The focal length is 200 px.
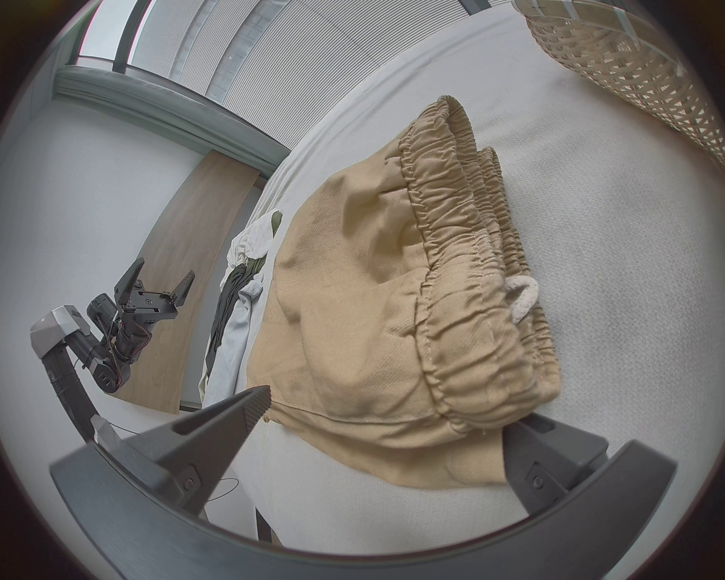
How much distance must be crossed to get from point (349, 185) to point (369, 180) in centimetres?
2.3

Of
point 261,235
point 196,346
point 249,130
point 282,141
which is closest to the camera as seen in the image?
point 261,235

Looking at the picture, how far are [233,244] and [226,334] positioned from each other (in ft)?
0.99

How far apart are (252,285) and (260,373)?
0.31 meters

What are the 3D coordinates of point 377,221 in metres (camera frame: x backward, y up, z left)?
(-0.103, 0.037, -0.009)

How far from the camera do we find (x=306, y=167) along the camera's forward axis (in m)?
0.47

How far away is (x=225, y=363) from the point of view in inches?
14.79

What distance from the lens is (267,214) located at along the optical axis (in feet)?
1.61

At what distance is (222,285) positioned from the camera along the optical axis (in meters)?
0.55

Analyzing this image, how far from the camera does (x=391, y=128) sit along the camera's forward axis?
223 millimetres

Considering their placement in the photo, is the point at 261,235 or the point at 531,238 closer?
the point at 531,238

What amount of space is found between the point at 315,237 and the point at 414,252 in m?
0.11

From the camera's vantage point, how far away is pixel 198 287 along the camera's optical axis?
2.555 feet

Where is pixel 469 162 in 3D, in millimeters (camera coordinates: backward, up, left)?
(-79, 63, -54)

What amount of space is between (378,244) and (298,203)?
36.5 centimetres

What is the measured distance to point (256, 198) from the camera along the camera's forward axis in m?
1.16

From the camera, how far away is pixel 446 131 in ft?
0.22

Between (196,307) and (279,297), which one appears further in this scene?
(196,307)

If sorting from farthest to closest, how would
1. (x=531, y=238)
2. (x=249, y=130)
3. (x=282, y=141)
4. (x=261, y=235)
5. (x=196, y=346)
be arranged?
(x=282, y=141), (x=249, y=130), (x=196, y=346), (x=261, y=235), (x=531, y=238)

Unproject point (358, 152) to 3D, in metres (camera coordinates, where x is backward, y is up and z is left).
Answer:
(-0.267, 0.215, 0.004)

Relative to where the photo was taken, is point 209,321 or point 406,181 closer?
point 406,181

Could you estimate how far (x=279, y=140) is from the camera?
1.04 metres

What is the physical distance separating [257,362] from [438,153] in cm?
19.3
